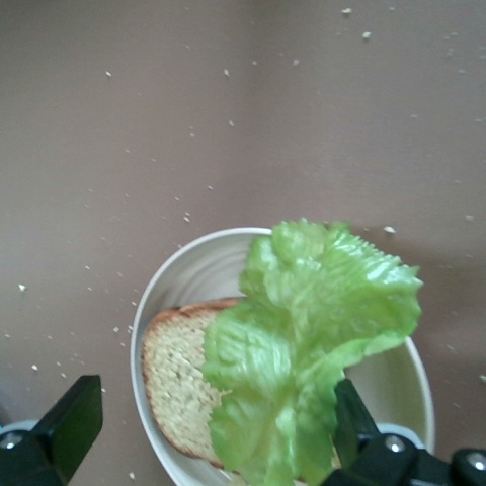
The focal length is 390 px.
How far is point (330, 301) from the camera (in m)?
0.151
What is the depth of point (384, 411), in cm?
21.5
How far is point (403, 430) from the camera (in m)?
0.189
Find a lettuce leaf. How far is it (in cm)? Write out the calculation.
Pixel: (329, 301)
Endpoints: (226, 468), (360, 239)
Apparent size = √((360 - 226)² + (468 - 239)²) = 265 px
Real size ≈ 10.9 cm
Distance from the camera = focal length × real size / apparent size = 390 × 10.9 / 265 = 16.0 cm
